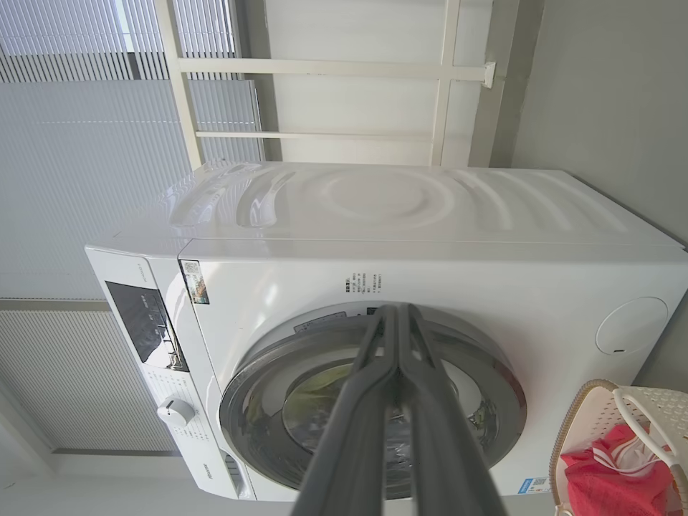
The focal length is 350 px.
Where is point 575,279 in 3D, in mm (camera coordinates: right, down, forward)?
(280, 27, 394)

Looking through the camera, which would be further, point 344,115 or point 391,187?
point 344,115

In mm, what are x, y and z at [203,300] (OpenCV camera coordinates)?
(-175, 54, 470)

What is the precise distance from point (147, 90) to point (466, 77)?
936mm

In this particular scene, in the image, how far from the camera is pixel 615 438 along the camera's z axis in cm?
42.5

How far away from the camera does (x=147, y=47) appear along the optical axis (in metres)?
1.051

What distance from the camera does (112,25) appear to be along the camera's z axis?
40.71 inches

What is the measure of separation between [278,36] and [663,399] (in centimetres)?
114.9

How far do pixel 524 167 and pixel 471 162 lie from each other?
0.219 m

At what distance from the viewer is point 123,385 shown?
1758 mm

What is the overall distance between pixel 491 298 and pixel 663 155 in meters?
0.341

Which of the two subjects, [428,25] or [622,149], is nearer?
[622,149]

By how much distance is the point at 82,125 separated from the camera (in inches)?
46.34

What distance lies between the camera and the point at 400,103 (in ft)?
3.318

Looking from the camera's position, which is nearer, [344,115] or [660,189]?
[660,189]

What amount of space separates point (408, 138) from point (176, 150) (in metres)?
0.736

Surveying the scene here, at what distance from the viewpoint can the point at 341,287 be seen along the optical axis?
17.01 inches

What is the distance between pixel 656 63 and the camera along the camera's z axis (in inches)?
17.77

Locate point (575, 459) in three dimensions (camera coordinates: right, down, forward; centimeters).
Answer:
(34.8, 30.7, 48.8)

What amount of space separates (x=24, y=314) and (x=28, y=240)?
15.33 inches

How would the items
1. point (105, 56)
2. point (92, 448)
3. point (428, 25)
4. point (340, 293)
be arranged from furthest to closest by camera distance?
point (92, 448), point (105, 56), point (428, 25), point (340, 293)

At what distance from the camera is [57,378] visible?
1773 mm

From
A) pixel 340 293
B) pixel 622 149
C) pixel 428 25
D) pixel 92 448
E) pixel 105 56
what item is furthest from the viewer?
pixel 92 448
